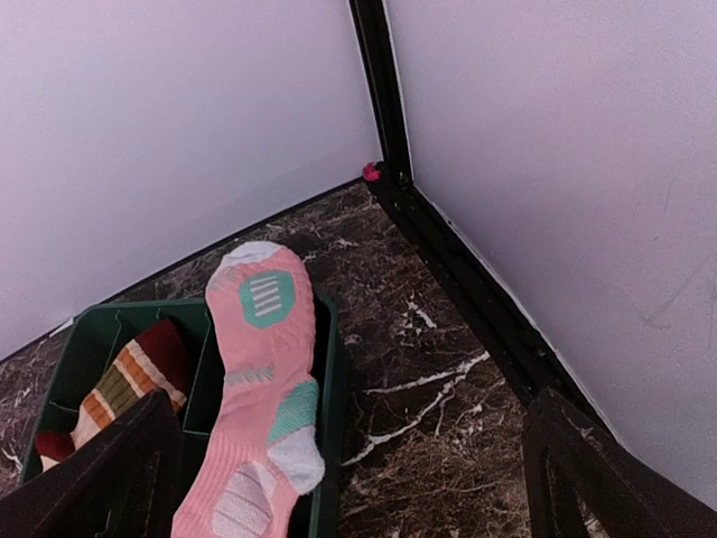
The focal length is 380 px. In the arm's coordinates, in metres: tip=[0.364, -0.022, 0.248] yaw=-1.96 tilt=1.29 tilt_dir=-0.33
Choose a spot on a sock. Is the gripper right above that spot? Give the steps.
Sock: pixel (262, 460)
Going straight down, the gripper lands at: (411, 496)
Gap right in the picture ≈ -0.092 m
Gap up in the picture ≈ 0.017 m
Picture right, in the arm's axes = (cos(yaw), sin(yaw)) = (cos(-1.96), sin(-1.96)) = (-0.379, -0.925)
Picture up, in the arm's axes = (-sin(yaw), cos(yaw)) = (0.925, -0.379)
Move = gap right · picture right + gap up · picture up = -0.092 · (-0.379, -0.925) + 0.017 · (0.925, -0.379) = (0.051, 0.079) m
Target = tip + move = (0.364, -0.022) + (0.051, 0.079) = (0.415, 0.057) m
Length of the move = √(0.051² + 0.079²) = 0.094 m
Lined up (within 0.02 m)? 0.094 ≥ 0.02, so no
